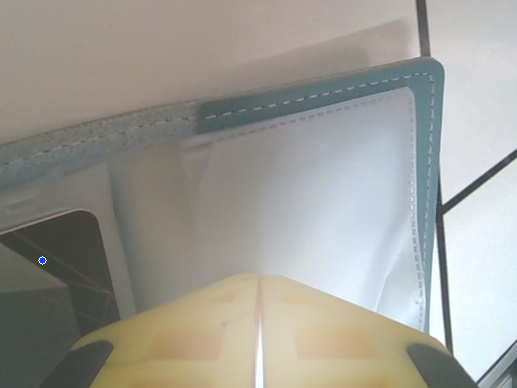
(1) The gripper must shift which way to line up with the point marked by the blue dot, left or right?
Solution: left
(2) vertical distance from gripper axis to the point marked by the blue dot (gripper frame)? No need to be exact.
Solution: 2 cm up
